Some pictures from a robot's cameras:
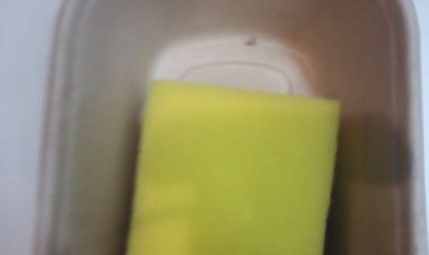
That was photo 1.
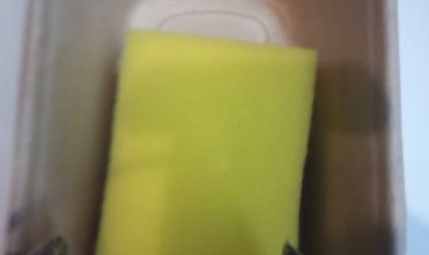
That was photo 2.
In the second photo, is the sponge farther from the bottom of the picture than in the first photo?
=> yes
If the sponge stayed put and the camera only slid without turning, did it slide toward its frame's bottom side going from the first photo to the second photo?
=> yes
